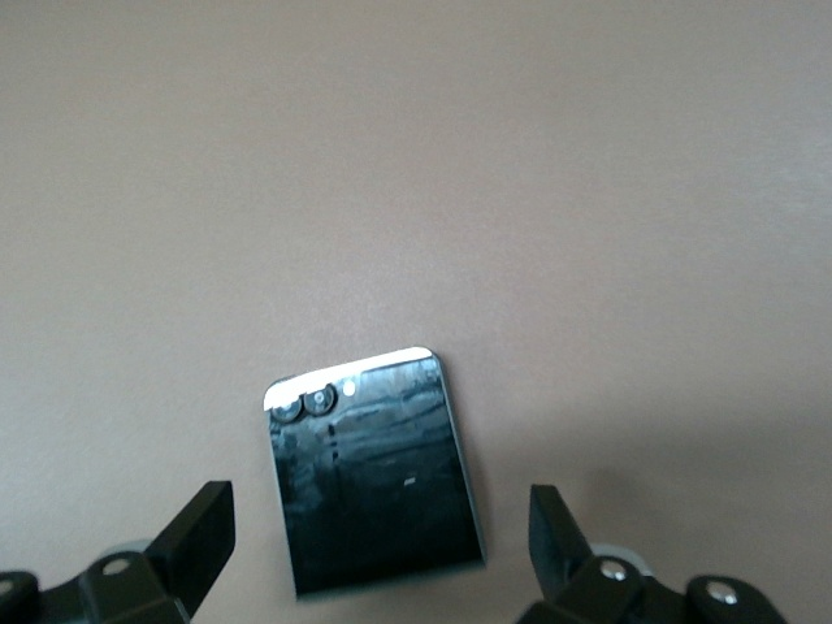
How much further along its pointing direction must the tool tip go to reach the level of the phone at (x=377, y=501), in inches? Something like 1.1in.
